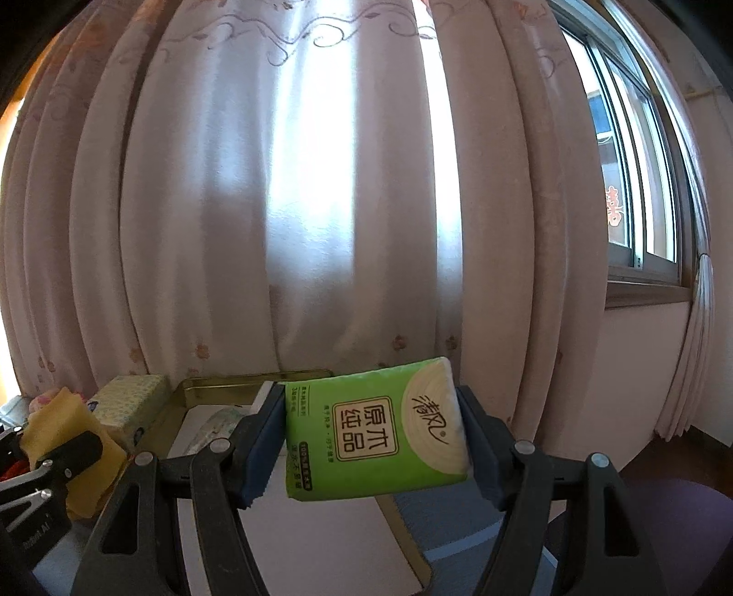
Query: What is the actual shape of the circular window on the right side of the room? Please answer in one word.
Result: Rectangular
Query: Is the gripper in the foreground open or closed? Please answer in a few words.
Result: Partly open
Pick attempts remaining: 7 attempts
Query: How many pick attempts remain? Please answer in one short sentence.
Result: There are 7 pick attempts remaining.
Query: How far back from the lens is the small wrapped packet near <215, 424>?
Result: I'd estimate 23.2 cm.
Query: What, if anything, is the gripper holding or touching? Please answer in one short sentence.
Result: The gripper is holding a green packet with Chinese characters printed on it.
